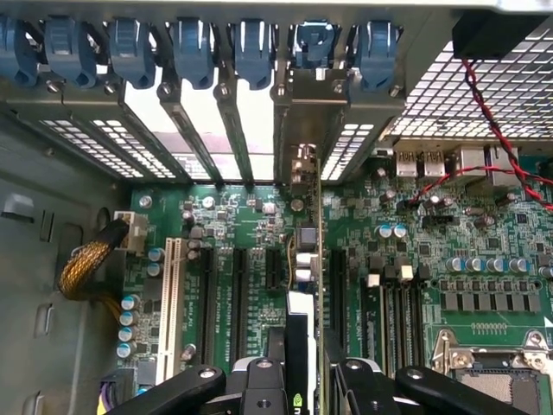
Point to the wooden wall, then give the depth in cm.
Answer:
Not in frame.
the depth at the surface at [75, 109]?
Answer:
12.4 centimeters.
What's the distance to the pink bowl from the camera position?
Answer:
Not in the image.
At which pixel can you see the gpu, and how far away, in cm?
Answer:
[315, 251], 16.3 centimeters
